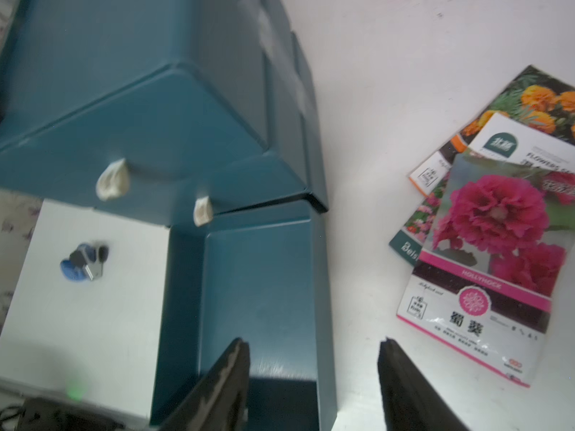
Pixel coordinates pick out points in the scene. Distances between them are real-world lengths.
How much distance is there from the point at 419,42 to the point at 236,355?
38.7 cm

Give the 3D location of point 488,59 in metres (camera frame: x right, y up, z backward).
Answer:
(0.235, 0.171, -0.263)

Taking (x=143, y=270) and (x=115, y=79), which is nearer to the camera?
(x=115, y=79)

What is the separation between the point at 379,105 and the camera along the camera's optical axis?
0.998 feet

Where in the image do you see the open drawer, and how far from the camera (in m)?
(260, 291), 0.308 m

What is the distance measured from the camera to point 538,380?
18.6 centimetres

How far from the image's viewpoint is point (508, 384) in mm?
193

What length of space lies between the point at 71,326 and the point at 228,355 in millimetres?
503

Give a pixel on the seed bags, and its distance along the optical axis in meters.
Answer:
[492,223], 0.217 meters

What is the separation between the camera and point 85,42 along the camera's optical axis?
0.15 meters

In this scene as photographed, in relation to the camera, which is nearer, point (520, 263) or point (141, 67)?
point (141, 67)

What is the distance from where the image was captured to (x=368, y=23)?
34.5 centimetres

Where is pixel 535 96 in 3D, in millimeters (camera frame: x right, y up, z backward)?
(262, 117, -233)

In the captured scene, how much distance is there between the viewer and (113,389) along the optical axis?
366mm

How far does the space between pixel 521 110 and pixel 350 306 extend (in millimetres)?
267

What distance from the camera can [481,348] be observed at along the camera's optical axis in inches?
8.04

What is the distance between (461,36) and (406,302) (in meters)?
0.31

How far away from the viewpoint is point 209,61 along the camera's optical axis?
121mm

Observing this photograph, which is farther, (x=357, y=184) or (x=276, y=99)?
(x=357, y=184)
